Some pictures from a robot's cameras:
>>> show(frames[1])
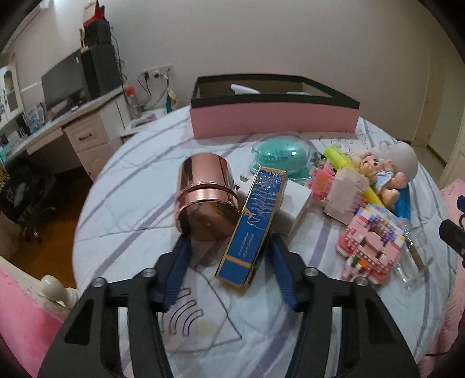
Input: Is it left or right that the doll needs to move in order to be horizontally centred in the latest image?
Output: Left.
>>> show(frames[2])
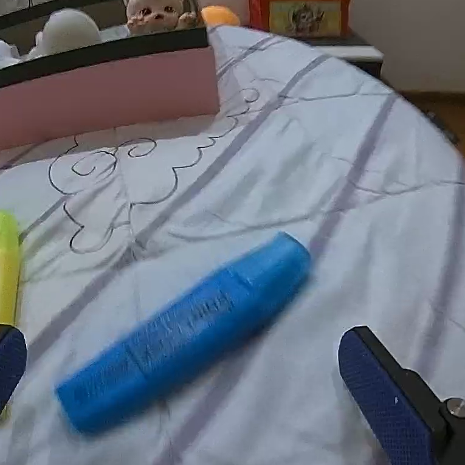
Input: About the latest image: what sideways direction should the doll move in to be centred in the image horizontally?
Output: Right.
